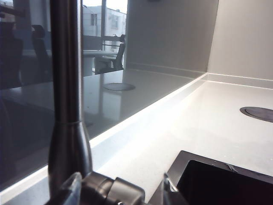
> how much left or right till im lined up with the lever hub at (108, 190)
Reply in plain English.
It's 1.8 cm left.
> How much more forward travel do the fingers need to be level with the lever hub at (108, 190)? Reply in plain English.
4.5 cm or so.
